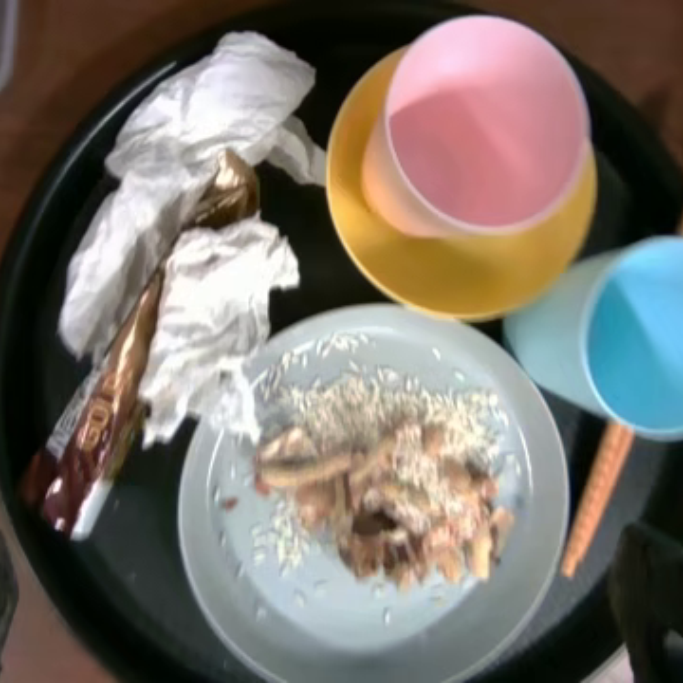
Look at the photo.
Question: Is the tool center point of the end effector to the left of the white tissue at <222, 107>?
Answer: no

Question: Is the gripper currently left of the shallow black tray at <112, 577>?
Answer: no

Question: The shallow black tray at <112, 577>: which way does the grey-white plate at <313, 625> have to move to get there, right or left?
Answer: left

Question: Moving the white tissue toward the grey-white plate at <313, 625>: up or down, as seen in the picture?
Answer: down

Question: To get to the white tissue, does the shallow black tray at <112, 577> need to travel up or down in the frame?
Answer: up

